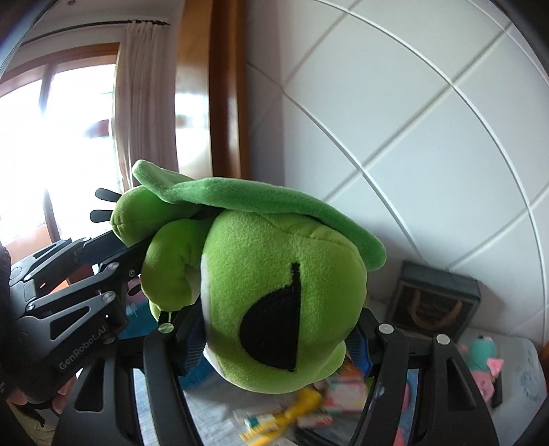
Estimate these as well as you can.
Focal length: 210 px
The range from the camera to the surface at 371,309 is 62 cm.
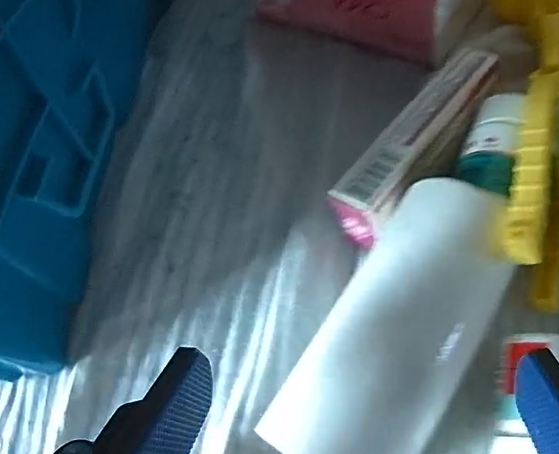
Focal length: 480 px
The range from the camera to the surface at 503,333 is 16 cm.
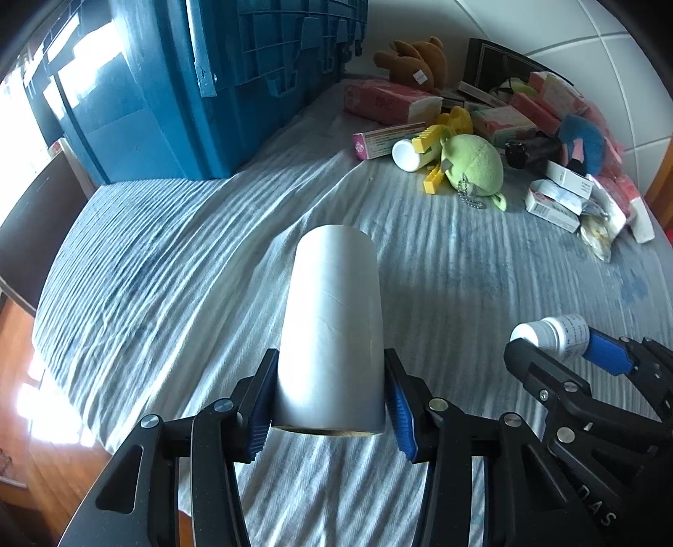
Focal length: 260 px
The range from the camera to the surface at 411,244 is 18 cm.
